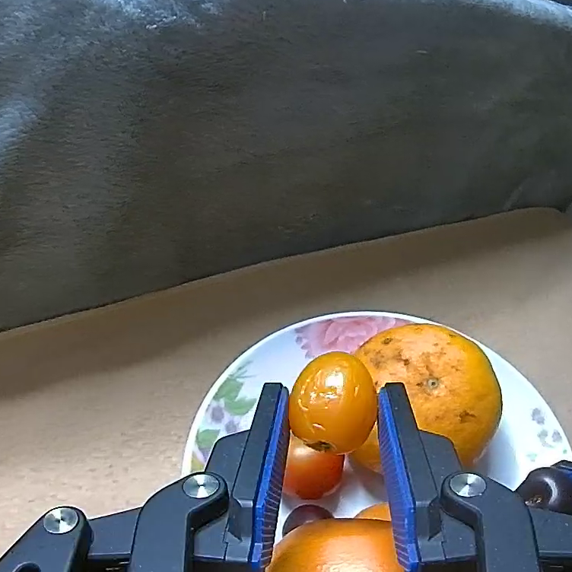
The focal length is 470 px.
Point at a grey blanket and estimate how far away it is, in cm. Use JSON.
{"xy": [49, 119], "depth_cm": 14.6}
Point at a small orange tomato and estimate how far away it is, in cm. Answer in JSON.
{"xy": [332, 404], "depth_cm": 11.3}
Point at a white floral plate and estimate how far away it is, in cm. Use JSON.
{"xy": [526, 442], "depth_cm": 21.3}
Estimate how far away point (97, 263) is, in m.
0.20
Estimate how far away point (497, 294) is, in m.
0.31
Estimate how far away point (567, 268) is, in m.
0.35
